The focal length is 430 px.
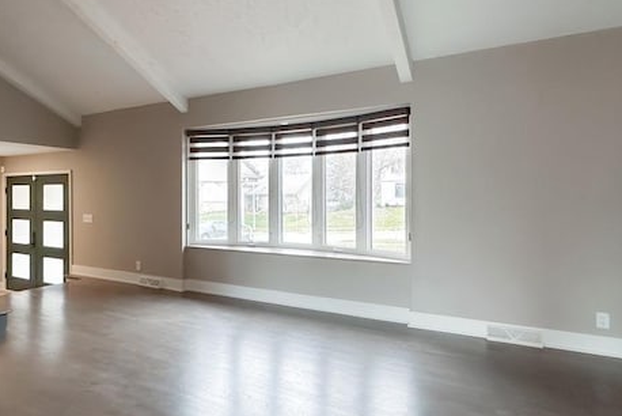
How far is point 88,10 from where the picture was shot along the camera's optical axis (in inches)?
165

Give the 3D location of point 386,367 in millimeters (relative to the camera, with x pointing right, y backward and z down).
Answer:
(567, -3331, 1224)

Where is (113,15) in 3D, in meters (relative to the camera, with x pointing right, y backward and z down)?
(-2.04, -4.34, -1.97)

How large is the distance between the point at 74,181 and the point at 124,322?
139 inches

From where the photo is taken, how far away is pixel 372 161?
5048mm

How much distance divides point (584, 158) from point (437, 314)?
186 cm

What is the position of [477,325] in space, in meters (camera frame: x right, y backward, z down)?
(1.54, -4.16, 1.10)

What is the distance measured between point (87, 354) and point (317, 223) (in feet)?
9.64

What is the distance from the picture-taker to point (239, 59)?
188 inches

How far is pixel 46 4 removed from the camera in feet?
14.4

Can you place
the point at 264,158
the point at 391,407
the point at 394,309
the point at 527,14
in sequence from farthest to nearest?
1. the point at 264,158
2. the point at 394,309
3. the point at 527,14
4. the point at 391,407

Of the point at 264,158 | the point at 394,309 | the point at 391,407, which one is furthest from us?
the point at 264,158

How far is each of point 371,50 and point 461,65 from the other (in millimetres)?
848

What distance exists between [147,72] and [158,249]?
2.43m

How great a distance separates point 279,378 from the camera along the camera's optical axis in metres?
3.06

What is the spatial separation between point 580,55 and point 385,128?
1.79 meters

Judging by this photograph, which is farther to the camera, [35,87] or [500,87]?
[35,87]

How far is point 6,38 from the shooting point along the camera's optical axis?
5.04 meters

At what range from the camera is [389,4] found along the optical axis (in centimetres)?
356

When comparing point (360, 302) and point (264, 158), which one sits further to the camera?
point (264, 158)

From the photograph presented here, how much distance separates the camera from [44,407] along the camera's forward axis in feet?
8.19

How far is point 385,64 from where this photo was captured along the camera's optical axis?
4.51 m

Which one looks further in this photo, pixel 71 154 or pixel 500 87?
pixel 71 154
